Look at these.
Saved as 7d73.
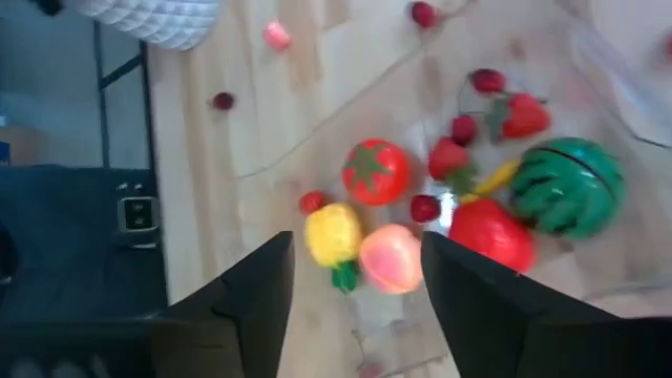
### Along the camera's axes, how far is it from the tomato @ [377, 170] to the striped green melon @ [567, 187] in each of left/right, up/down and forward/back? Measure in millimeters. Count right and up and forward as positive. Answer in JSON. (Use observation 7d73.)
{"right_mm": 98, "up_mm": -13, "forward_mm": -67}

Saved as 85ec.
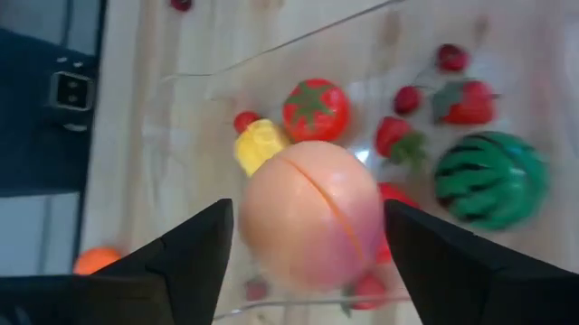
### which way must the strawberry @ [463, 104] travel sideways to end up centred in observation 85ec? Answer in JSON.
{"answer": "left"}

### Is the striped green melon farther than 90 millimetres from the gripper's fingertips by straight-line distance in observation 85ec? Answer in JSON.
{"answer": true}

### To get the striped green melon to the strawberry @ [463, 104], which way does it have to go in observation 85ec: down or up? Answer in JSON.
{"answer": "up"}

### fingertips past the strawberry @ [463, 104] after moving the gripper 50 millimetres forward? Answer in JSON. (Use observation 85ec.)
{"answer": false}

